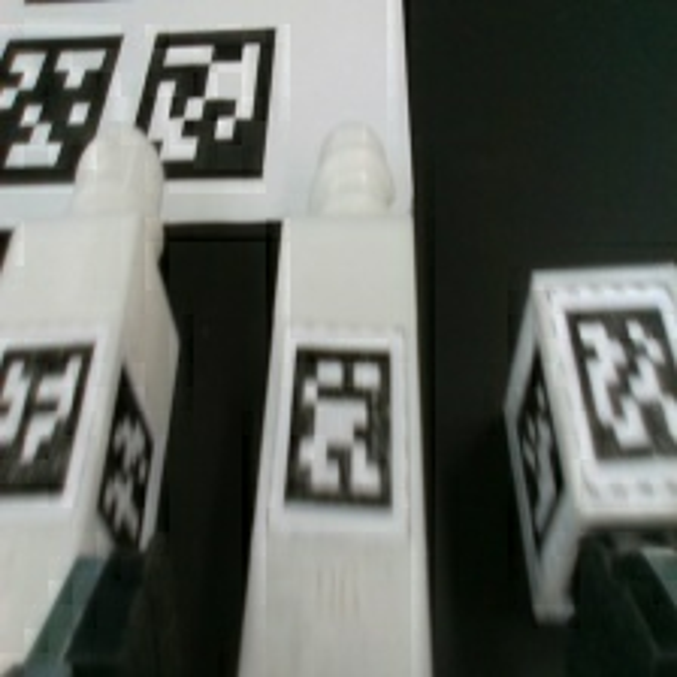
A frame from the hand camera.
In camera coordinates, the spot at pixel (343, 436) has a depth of 8.8 cm.
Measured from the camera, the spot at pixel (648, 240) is 14.5 cm away.
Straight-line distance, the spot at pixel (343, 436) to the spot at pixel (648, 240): 11.1 cm.
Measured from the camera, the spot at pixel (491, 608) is 10.8 cm away.
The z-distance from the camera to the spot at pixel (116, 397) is 9.8 cm.
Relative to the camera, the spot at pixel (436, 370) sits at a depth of 13.1 cm.
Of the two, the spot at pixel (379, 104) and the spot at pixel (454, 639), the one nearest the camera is the spot at pixel (454, 639).
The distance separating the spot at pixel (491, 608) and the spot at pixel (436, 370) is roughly 3.8 cm.
